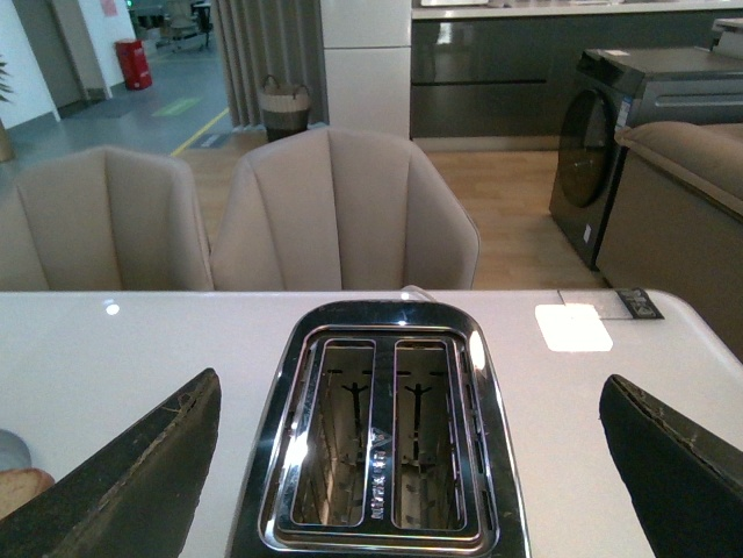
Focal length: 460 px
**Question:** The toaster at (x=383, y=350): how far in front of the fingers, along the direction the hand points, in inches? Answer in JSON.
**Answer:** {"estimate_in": 7.5}

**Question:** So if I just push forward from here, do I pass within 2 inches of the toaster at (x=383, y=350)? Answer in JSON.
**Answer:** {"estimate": false}

